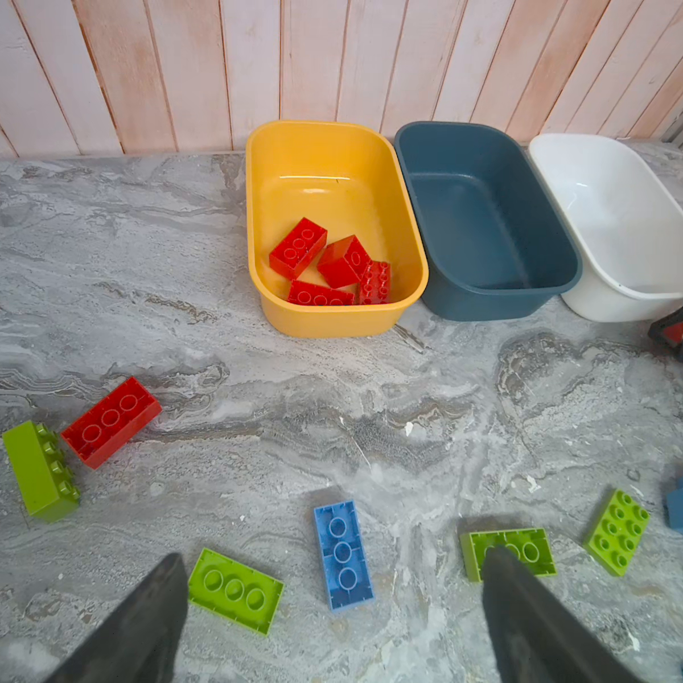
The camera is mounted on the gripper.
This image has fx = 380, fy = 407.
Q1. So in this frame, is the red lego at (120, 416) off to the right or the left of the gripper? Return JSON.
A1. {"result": "left"}

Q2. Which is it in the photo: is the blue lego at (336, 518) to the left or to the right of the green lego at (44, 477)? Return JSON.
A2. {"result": "right"}

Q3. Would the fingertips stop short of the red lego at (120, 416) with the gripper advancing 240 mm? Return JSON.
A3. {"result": false}

